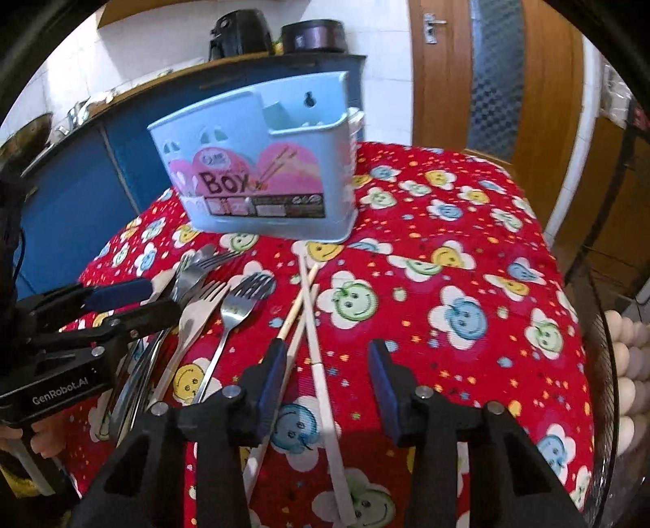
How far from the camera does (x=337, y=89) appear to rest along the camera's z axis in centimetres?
15.8

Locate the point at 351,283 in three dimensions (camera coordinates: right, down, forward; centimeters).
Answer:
(1.7, 0.1, 16.7)

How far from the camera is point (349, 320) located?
0.155 m

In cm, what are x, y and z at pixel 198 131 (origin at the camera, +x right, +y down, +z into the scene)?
(-10.3, -12.2, 15.6)

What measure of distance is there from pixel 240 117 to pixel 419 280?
0.170 metres

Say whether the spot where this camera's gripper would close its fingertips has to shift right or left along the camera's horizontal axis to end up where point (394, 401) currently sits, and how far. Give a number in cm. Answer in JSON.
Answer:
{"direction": "right", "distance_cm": 2.2}

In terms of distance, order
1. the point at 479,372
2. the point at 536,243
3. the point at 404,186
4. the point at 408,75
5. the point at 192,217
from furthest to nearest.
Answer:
1. the point at 408,75
2. the point at 404,186
3. the point at 192,217
4. the point at 536,243
5. the point at 479,372

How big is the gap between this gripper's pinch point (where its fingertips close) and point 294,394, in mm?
31

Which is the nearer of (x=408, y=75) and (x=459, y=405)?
(x=459, y=405)

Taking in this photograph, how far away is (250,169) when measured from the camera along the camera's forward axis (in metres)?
0.175

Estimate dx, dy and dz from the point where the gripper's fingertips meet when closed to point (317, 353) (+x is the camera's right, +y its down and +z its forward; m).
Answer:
(-0.006, 0.003, 0.004)

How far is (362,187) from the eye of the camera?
0.916 feet

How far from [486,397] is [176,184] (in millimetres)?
313

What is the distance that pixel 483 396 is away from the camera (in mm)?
106

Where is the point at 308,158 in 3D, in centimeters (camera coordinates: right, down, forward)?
(-1.3, -8.9, 16.2)

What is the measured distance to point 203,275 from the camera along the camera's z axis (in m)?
0.188

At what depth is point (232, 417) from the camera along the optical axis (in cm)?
6.9

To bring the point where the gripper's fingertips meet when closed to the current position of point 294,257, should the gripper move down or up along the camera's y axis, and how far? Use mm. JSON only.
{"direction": "up", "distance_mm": 56}

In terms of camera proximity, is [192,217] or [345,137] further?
[192,217]

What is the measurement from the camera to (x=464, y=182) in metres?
0.268

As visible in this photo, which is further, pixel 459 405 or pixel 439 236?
pixel 439 236

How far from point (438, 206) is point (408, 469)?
24.7cm

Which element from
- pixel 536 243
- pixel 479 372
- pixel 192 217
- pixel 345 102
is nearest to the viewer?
pixel 479 372

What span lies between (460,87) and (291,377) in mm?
1327

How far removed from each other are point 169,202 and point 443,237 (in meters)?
0.407

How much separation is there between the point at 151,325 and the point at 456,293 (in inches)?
7.59

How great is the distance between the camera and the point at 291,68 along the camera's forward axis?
0.673 m
